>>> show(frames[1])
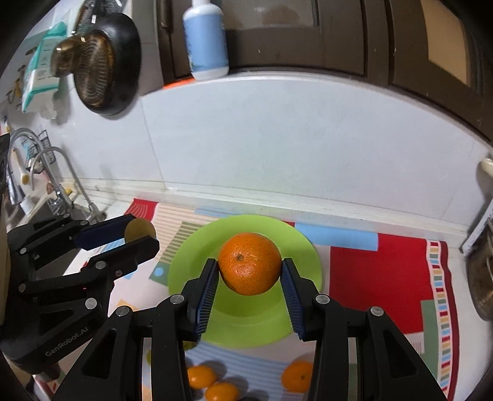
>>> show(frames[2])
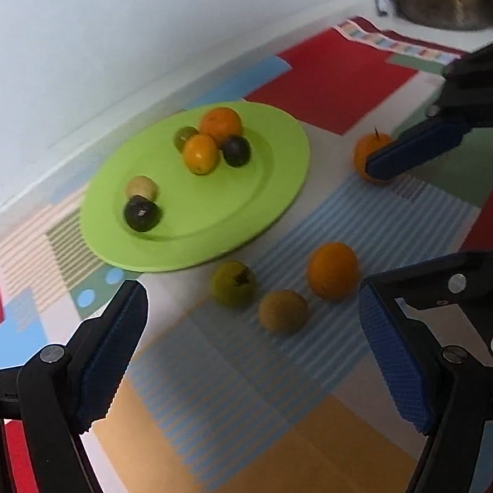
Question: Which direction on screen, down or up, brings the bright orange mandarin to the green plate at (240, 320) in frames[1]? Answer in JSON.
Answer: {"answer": "down"}

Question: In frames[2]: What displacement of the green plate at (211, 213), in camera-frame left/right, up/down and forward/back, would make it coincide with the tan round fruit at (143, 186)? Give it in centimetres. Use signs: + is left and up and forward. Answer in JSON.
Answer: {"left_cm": 6.3, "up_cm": 2.3, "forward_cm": 1.7}

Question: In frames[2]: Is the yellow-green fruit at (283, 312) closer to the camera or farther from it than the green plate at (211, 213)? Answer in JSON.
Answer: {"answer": "closer"}

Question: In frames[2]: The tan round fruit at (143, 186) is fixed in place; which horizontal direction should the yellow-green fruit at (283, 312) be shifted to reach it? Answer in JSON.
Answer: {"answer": "left"}

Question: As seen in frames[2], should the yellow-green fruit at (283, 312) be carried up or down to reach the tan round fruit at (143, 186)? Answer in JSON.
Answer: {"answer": "up"}

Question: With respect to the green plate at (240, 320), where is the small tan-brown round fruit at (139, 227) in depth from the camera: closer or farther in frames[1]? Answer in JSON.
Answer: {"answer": "closer"}

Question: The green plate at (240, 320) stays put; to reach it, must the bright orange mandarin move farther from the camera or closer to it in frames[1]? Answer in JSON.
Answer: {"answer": "farther"}

